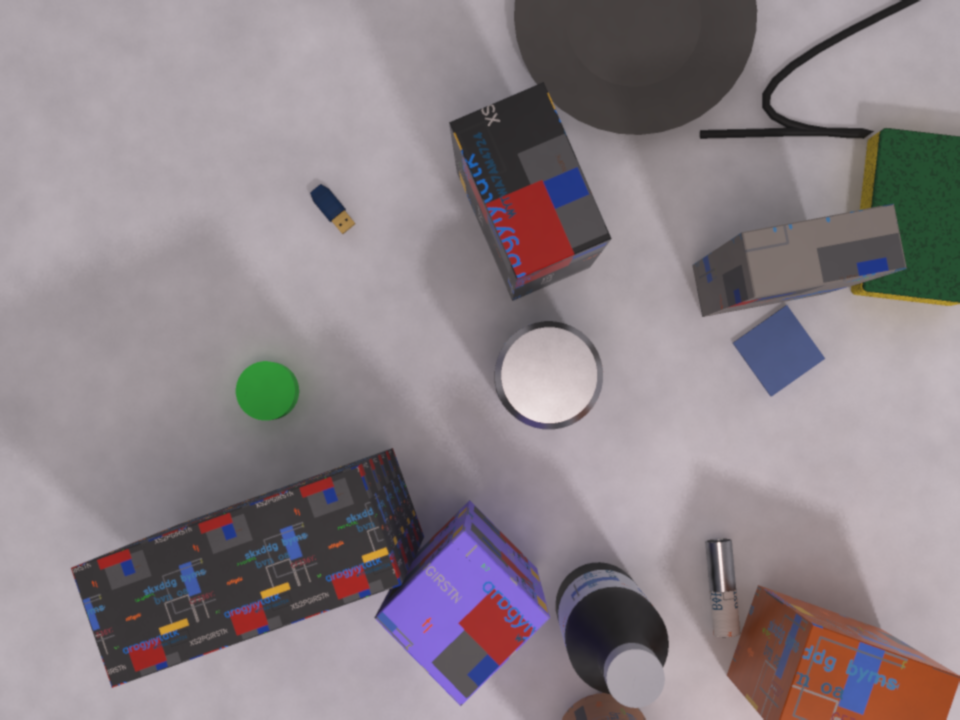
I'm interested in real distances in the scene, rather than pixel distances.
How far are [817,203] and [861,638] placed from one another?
30.9 cm

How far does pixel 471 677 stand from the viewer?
689 mm

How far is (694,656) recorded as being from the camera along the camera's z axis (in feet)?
2.910

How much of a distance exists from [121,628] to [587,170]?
44.5cm

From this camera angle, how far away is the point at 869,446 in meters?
0.890

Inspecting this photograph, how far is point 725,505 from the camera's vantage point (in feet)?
2.919

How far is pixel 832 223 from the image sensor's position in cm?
71.5

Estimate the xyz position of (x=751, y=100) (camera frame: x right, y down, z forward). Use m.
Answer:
(0.191, -0.183, 0.898)

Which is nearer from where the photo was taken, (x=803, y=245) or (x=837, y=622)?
(x=803, y=245)

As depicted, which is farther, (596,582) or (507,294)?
(507,294)

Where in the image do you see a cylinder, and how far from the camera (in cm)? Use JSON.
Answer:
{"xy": [267, 390], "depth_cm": 87.5}

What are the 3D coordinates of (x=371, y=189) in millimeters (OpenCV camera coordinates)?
(-76, -120, 899)

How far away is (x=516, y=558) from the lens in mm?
817

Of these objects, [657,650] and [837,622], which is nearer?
[657,650]

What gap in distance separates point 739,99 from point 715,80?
26 mm

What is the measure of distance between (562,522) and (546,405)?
14.8cm

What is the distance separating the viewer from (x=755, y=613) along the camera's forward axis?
0.867 m

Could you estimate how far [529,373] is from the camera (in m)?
0.772
